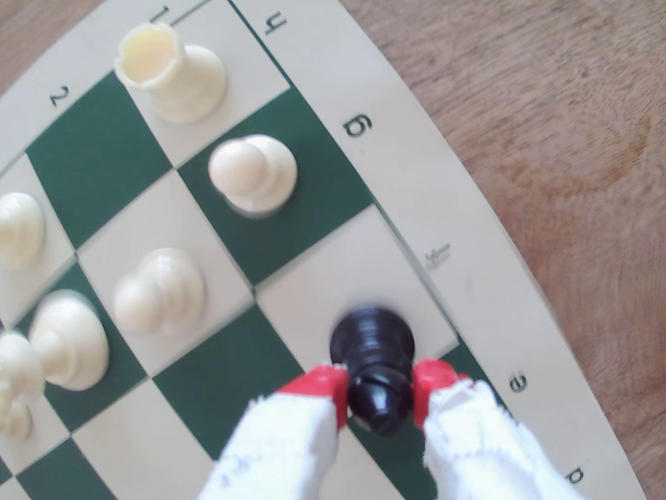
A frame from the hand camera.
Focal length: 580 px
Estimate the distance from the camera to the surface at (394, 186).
14.4 cm
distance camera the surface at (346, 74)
14.3 cm
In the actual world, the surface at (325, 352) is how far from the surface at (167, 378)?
4.4 cm
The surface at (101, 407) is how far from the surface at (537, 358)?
12.4 cm
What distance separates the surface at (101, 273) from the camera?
14.7 cm
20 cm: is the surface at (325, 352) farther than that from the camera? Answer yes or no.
no
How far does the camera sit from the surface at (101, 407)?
14.8 cm
